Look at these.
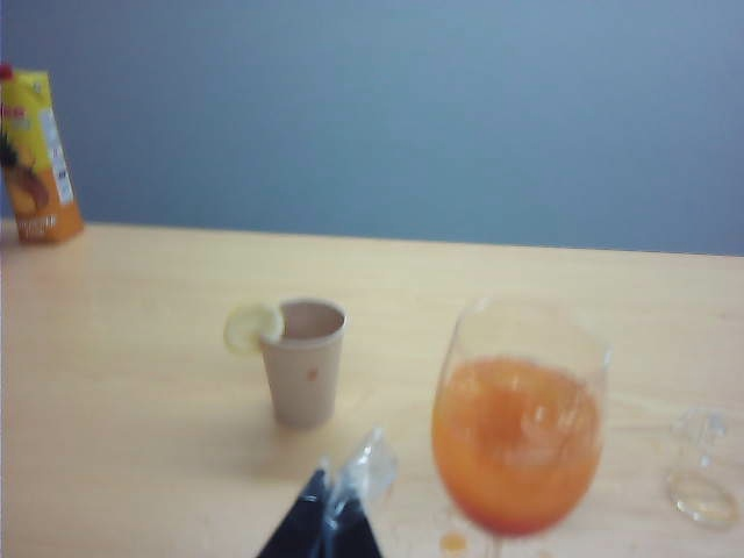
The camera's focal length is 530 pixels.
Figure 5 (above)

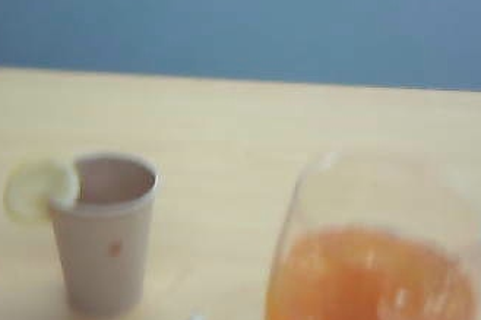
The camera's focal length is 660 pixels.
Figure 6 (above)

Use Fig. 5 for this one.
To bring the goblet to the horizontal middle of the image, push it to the left.
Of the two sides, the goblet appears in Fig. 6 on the right.
